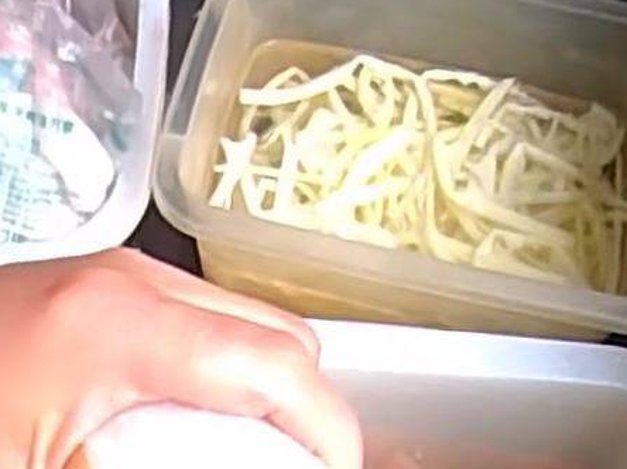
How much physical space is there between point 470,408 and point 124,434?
282 mm

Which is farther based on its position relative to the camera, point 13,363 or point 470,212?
point 470,212

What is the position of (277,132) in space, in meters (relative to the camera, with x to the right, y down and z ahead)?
(-0.020, -0.057, 0.611)

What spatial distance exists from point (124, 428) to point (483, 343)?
0.874 ft

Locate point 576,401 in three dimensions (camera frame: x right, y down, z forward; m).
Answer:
(0.114, 0.073, 0.481)

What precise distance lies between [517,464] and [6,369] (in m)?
0.338

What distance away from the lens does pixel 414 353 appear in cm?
47.4

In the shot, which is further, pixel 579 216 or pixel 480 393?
pixel 579 216

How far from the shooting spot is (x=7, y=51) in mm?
559

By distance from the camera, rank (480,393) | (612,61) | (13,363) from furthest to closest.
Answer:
(612,61)
(480,393)
(13,363)

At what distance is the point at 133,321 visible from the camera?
237 mm

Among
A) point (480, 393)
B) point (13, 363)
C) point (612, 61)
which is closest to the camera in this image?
point (13, 363)

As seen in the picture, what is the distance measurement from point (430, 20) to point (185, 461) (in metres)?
0.390

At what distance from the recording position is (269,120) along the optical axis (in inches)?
24.68

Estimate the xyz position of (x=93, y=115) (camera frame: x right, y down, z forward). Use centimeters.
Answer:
(-11.2, -6.1, 55.2)

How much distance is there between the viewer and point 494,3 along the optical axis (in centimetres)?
55.5

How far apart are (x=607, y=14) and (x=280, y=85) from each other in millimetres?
184

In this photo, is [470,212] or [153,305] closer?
[153,305]

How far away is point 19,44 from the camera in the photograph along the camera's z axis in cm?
55.8

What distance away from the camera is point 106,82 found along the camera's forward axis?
549 mm

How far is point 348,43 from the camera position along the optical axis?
2.016ft

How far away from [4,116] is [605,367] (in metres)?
0.317

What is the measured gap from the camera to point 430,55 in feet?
2.003
